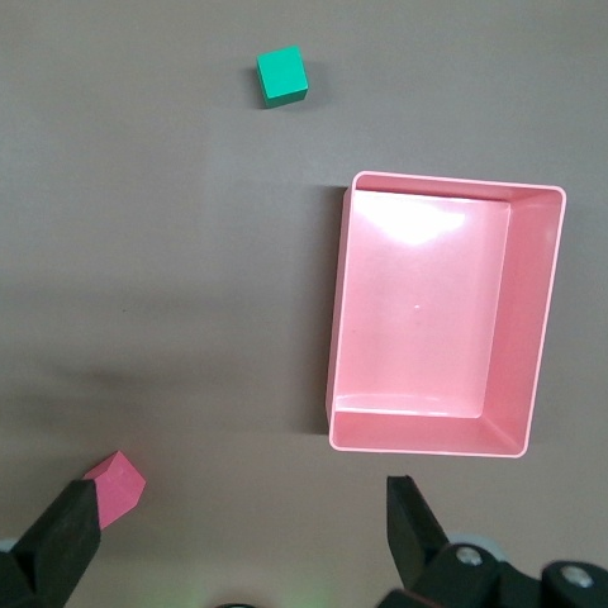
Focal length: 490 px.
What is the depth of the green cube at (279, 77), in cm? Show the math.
Real size ≈ 5.0 cm
Edge pixels: (261, 82), (304, 71)
Size in the image = √((304 − 261)² + (82 − 71)²) = 44 px
Depth = focal length × real size / size in the image = 490 × 5.0 / 44 = 55.7 cm
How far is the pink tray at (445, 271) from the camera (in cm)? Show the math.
Real size ≈ 33.2 cm
Edge pixels: (432, 452), (456, 181)
Size in the image = √((456 − 432)² + (452 − 181)²) = 272 px
Depth = focal length × real size / size in the image = 490 × 33.2 / 272 = 59.8 cm
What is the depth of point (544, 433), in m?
0.69
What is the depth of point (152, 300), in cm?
64.3
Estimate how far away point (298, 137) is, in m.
0.61
